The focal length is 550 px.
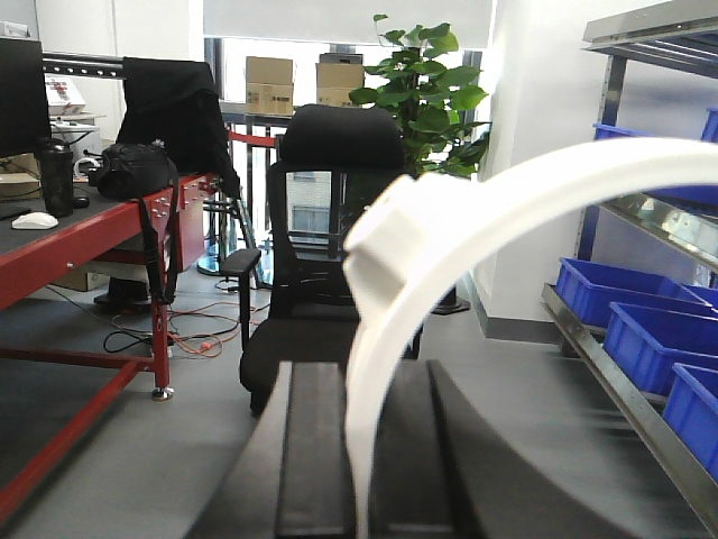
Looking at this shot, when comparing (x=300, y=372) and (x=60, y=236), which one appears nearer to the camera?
(x=300, y=372)

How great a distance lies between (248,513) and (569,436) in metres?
2.252

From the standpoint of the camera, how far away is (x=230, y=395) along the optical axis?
2.222 m

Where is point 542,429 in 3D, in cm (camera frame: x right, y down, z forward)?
(69.3, 66.9, 210.7)

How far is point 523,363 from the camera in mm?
2612

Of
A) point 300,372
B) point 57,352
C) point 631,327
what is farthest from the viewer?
point 57,352

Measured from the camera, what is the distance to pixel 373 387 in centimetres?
8.3

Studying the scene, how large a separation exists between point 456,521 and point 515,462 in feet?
0.038

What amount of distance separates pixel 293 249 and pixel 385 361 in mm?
1736

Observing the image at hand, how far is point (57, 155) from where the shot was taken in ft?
4.908

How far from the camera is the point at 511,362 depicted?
261.3cm

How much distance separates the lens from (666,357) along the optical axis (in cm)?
160.3

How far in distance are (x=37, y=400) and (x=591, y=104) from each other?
8.439ft

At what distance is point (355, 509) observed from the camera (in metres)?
0.076

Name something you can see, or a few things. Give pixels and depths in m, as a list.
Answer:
- PVC pipe (403, 243): 0.087 m
- blue bins (628, 310): 1.932 m

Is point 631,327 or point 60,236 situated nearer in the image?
point 60,236

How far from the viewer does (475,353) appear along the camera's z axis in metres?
2.676

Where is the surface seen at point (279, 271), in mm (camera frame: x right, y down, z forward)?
(-251, 67, 1831)
